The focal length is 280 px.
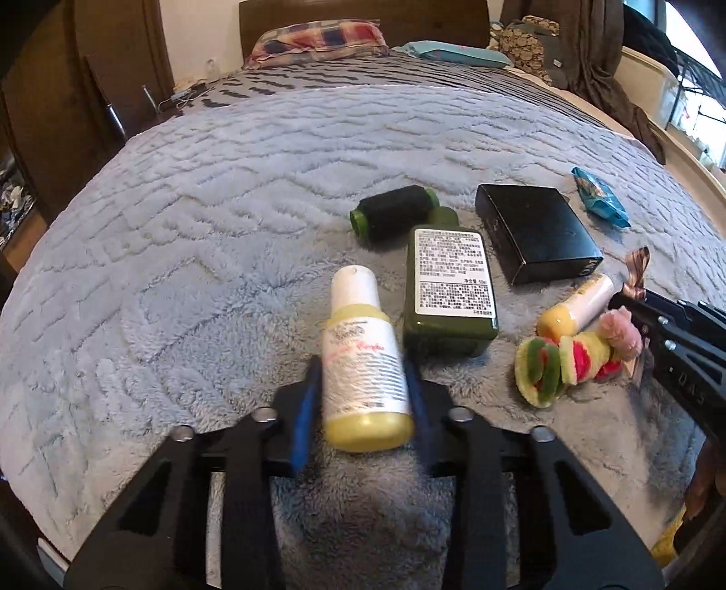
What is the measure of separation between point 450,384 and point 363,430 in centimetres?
4.8

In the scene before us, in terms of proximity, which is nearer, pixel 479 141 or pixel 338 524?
pixel 338 524

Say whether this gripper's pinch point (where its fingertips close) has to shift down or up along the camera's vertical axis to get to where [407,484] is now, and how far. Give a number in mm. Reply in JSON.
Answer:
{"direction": "down", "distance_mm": 38}

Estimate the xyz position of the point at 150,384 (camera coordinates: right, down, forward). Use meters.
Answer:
(-0.107, 0.046, 0.105)

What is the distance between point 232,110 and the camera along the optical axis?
38.1 centimetres

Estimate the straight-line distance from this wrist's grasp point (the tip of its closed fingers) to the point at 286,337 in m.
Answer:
0.039

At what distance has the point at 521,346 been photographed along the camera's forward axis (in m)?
0.104

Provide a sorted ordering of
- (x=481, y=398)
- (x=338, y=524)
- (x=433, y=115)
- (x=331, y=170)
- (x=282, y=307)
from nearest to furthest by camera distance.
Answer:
(x=338, y=524) → (x=481, y=398) → (x=282, y=307) → (x=331, y=170) → (x=433, y=115)

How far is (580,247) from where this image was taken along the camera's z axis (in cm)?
13.3

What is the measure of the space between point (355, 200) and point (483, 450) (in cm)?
17.3

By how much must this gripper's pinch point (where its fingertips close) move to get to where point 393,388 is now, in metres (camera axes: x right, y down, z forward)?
(0.010, -0.002, -0.040)

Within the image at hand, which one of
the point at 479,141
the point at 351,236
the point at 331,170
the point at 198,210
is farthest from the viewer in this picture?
the point at 479,141

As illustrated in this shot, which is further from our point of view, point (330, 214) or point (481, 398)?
point (330, 214)

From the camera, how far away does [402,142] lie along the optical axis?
25.6cm

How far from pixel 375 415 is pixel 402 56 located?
1391 millimetres

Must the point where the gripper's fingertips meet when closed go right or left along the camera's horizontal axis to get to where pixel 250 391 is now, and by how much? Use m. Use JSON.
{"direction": "left", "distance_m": 0.048}

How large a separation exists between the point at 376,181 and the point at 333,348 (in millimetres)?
152

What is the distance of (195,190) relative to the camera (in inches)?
8.32

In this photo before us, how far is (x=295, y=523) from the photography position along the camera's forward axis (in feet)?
0.250

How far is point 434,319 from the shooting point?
10.7 cm

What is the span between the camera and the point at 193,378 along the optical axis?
0.109 meters

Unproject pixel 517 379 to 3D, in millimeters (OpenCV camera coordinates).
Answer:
(65, 37, 101)

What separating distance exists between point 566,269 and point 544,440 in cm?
11.4

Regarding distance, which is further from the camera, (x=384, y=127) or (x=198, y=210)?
(x=384, y=127)

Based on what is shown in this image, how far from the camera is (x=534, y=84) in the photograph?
81.4 cm

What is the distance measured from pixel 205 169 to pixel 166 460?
10.92 inches

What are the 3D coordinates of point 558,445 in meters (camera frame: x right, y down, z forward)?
(0.057, 0.045, 0.058)
